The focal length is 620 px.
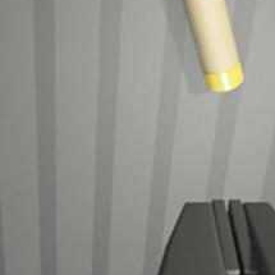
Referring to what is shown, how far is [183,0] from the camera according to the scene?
27.1 cm

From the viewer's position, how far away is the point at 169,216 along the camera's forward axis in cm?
34.2

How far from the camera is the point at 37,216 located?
0.341m

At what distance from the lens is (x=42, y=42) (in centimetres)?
28.9

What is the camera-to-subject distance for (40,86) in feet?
0.986

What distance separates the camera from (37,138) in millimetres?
315
